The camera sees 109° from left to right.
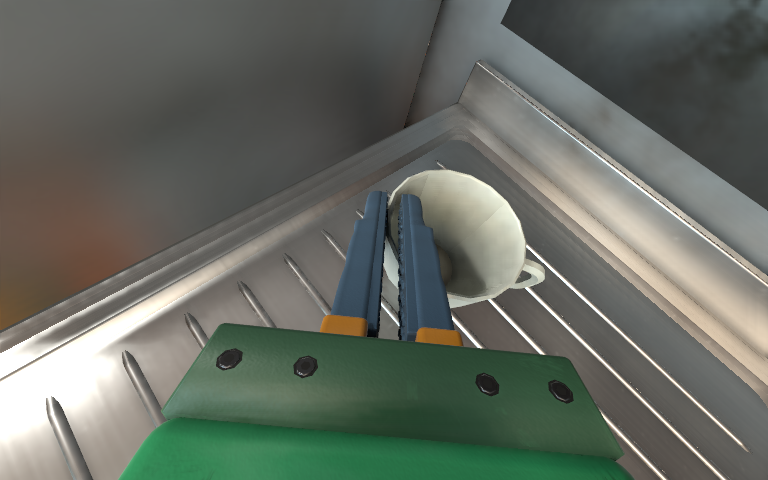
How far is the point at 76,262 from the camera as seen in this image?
0.958ft

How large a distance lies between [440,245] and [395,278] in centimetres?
6.9

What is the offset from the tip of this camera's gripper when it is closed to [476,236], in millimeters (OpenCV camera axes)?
(61, 18, 31)

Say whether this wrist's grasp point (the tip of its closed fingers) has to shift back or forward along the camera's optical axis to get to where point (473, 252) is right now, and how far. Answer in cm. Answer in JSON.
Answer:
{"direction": "forward", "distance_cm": 3.3}

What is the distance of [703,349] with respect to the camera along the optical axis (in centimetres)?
30.4

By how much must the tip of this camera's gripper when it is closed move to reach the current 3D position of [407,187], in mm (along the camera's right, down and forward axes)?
(9, -11, 0)

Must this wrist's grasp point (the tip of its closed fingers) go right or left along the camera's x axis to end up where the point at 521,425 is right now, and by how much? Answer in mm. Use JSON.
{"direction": "right", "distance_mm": 19}

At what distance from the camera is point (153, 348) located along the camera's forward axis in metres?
0.213

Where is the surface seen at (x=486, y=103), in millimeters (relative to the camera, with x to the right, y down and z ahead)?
(144, -191, 388)

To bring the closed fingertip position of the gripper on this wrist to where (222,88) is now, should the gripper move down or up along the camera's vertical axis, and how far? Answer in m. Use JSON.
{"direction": "up", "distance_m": 0.122}

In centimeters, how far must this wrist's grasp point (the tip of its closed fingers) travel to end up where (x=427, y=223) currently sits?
5.2

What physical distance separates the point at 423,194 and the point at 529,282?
8.8 cm

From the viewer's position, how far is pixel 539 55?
329 millimetres

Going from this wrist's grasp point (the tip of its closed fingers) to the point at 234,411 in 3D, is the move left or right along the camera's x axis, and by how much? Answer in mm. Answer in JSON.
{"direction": "left", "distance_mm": 31}

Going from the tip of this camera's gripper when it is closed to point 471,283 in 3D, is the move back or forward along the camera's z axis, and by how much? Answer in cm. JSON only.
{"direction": "forward", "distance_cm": 2.1}

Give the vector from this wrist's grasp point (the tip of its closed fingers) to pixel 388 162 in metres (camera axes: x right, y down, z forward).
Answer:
(0.000, -0.074, 0.170)

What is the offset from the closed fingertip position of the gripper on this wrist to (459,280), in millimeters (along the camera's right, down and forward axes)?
(49, 50, 32)

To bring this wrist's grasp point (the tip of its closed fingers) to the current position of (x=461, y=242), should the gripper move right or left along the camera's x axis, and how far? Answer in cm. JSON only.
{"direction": "right", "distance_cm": 5.2}

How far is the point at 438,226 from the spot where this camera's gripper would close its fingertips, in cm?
5.8

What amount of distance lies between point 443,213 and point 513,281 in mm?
76
